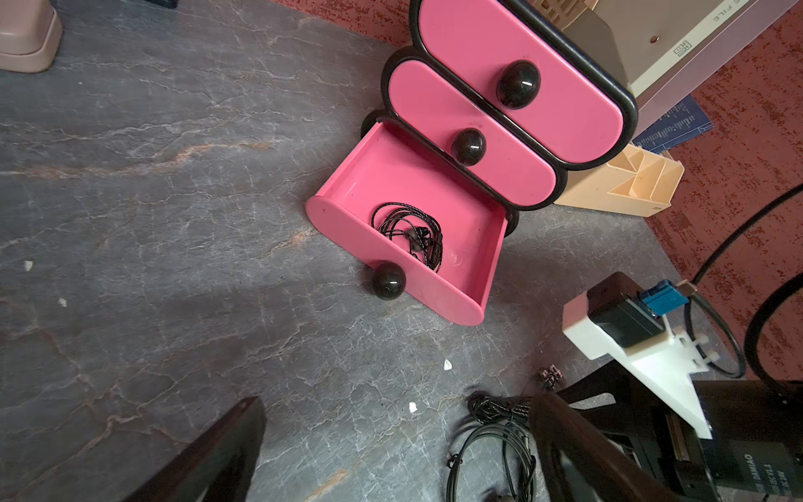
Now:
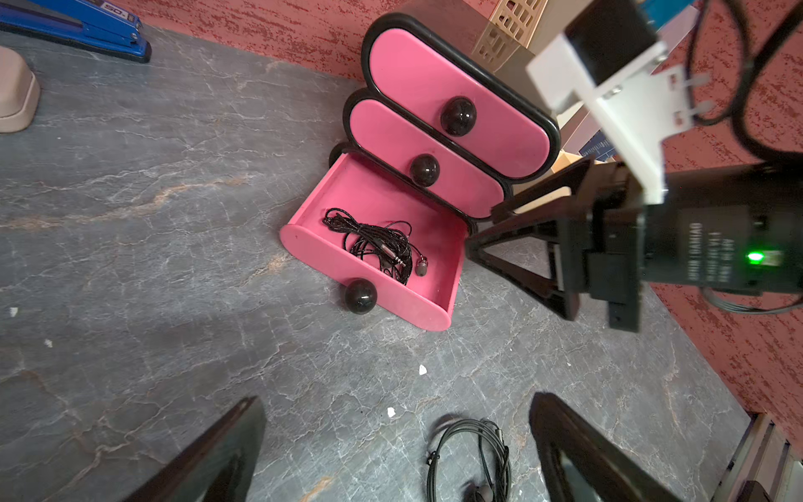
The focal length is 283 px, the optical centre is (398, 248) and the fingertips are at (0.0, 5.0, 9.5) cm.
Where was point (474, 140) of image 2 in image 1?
[531, 115]
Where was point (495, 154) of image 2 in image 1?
[553, 134]
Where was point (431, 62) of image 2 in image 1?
[494, 16]
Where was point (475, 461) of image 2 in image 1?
[497, 468]
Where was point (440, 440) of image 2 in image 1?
[463, 443]
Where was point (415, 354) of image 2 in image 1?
[441, 347]
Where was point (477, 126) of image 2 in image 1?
[539, 97]
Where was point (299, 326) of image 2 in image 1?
[321, 307]
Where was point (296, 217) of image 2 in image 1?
[324, 189]
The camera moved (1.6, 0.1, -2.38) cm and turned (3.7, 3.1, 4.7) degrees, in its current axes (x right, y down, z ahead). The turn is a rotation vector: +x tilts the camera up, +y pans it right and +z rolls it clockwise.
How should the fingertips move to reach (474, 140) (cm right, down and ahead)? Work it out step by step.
Match in image 1: (531, 115)
Lens distortion: small, but non-square pixels can throw off triangulation
Depth by eye ≈ 26.5 cm
Right of the camera ≈ 7.1 cm
Down from the camera ≈ -9.5 cm
Offset = (right, down, depth) - fingertips = (7.1, -9.5, 26.5) - (0.0, 5.0, 9.5) = (7.1, -14.5, 17.0) cm
Between the fingers? no
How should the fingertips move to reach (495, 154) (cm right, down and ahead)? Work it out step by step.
Match in image 1: (553, 134)
Lens distortion: small
With the camera's turn undone = (553, 134) rotated by (-3.7, -3.1, -4.7) degrees = (522, 146)
Shift in x = 522 - 495 = 27 px
Pixels from centre = 522 - 398 = 124 px
Depth = (focal length * move right - pixels from centre * move ahead) / shift = (283 * 1.6 - 124 * (-2.38)) / 27 = (452.8 - (-295.12)) / 27 = 747.92 / 27 = 27.7 cm
Right of the camera ≈ 9.5 cm
Down from the camera ≈ -8.6 cm
Offset = (right, down, depth) - fingertips = (9.5, -8.6, 27.7) - (0.0, 5.0, 9.5) = (9.5, -13.6, 18.2) cm
Between the fingers? no
